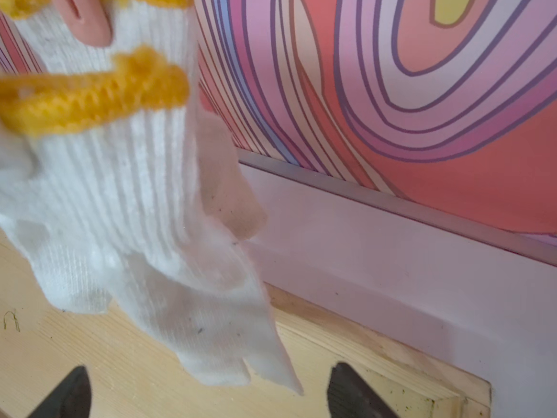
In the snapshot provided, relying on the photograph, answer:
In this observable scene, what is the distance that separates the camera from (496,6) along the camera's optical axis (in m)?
0.262

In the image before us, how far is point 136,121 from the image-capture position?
7.0 centimetres

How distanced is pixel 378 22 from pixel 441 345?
0.270 m

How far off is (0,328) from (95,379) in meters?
0.125

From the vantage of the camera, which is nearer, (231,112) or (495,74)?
(495,74)

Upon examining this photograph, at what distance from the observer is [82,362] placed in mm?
286

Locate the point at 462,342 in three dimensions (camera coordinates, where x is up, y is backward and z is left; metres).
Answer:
(-0.110, -0.332, -0.158)

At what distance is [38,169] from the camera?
0.222 ft

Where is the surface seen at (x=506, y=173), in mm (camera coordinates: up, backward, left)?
(33, -358, -210)

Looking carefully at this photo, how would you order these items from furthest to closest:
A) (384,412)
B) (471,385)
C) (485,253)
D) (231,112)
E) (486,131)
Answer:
(231,112) > (485,253) > (486,131) > (471,385) > (384,412)

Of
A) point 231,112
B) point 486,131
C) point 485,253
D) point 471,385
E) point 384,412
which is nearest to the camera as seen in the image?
point 384,412

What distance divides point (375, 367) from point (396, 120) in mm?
218

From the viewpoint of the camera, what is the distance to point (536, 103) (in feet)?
0.994

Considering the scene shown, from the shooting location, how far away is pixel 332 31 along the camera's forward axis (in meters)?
0.307

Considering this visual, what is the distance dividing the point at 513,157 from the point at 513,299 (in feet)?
0.406

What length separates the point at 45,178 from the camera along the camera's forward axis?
0.228 ft

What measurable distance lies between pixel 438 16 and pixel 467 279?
0.752ft

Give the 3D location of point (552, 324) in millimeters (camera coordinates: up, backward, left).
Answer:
(-94, -347, -236)

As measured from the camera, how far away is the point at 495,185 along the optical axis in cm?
37.2

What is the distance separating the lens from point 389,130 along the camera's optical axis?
1.196 feet

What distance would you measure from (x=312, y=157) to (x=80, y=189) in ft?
1.227

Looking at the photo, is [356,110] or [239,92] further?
[239,92]
